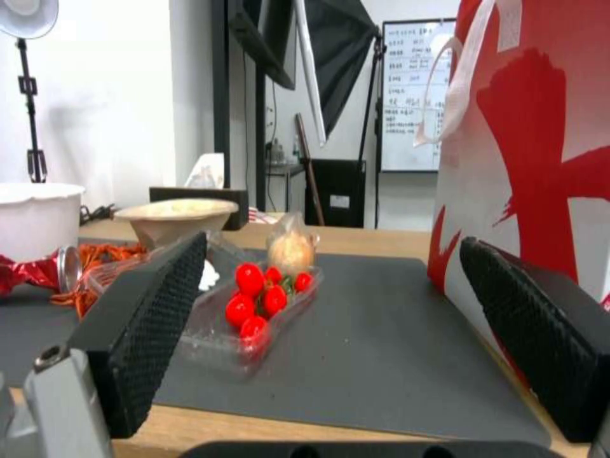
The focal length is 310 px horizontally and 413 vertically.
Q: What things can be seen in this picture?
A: There are small red tomatoes in a clear plastic tray, an onion-like item in a clear bag, a crushed red can, a beige bowl, a white tub, a tissue box, a large red and white bag, studio lights and a whiteboard.
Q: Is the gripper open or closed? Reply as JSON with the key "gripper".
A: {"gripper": "open"}
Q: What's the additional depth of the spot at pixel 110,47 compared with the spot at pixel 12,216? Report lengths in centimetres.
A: Just about 40.0cm.
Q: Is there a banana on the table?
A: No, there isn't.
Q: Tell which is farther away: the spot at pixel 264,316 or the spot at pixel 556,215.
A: The spot at pixel 264,316 is further.
